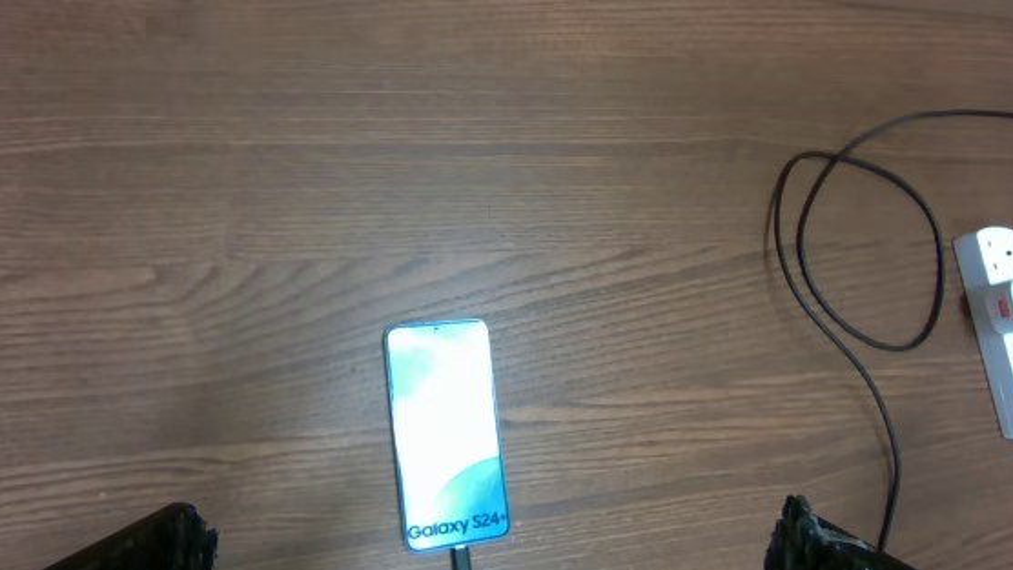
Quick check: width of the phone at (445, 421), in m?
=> From the image, the width of the phone at (445, 421) is estimated at 0.076 m.
